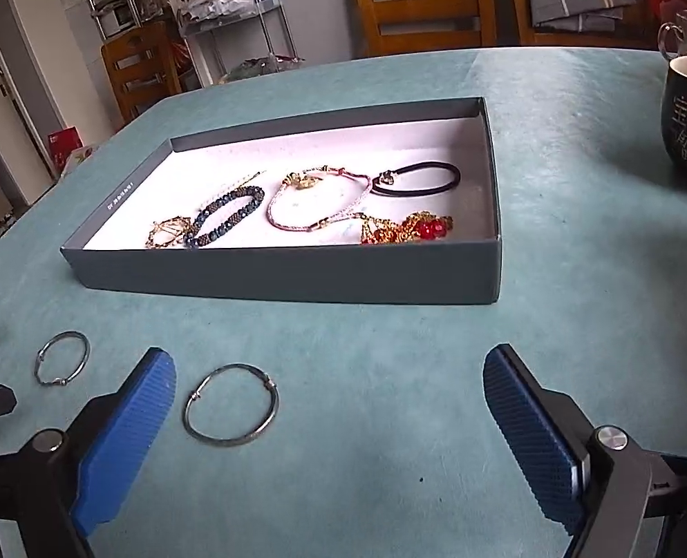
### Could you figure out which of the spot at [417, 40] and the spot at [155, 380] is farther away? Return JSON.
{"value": "spot at [417, 40]"}

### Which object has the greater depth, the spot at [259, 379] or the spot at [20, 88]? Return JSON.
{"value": "spot at [20, 88]"}

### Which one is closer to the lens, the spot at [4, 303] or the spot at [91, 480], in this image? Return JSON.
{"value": "spot at [91, 480]"}

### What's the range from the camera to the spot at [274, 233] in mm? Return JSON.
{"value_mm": 284}

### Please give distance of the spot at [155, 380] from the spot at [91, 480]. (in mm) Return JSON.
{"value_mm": 39}

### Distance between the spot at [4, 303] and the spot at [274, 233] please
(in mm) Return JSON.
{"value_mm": 284}

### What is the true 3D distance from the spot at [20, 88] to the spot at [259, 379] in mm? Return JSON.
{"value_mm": 2789}

